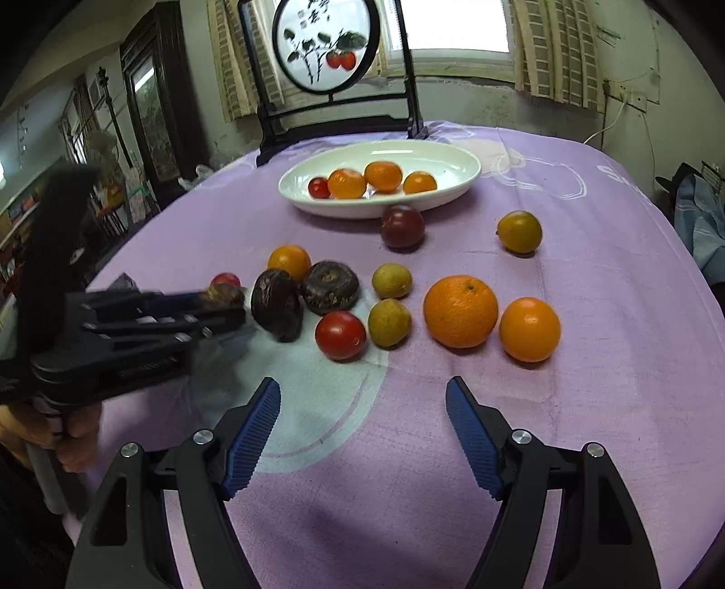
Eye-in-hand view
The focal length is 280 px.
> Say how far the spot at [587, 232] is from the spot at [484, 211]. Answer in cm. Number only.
11.9
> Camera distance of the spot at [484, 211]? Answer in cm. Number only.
26.7
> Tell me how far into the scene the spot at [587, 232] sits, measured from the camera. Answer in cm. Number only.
21.4
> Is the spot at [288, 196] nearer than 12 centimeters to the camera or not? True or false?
False.
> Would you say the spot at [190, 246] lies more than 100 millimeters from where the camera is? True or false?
True.
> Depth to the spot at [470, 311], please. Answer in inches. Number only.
5.6
